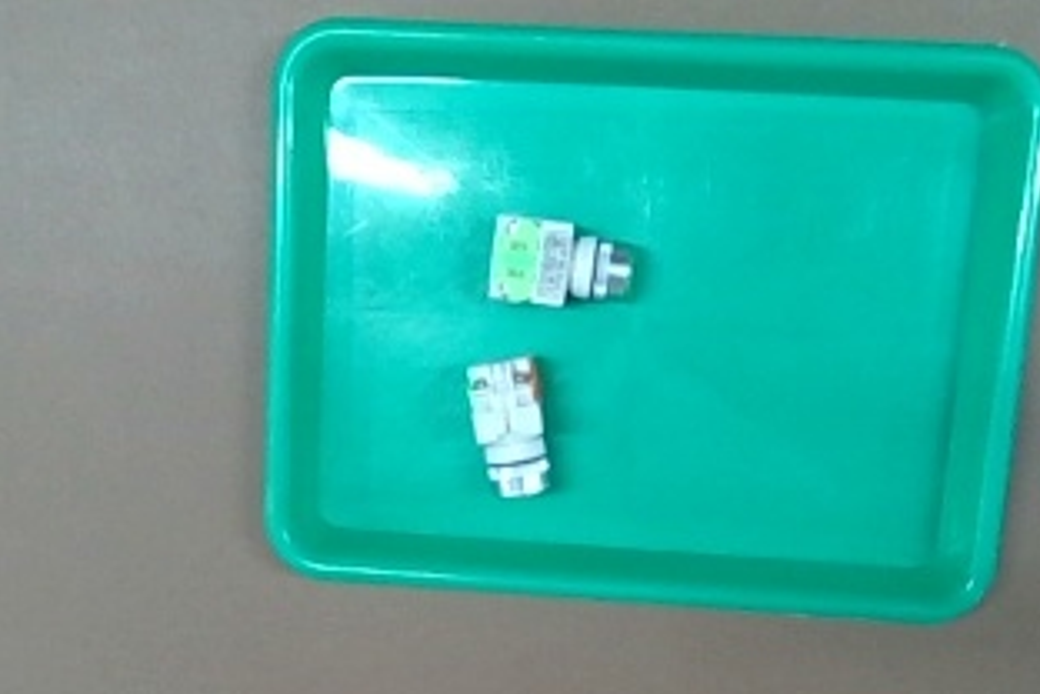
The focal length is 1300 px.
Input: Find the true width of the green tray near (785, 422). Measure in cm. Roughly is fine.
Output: About 34 centimeters across.
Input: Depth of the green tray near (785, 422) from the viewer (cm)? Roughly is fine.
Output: Looks like 61 centimeters.
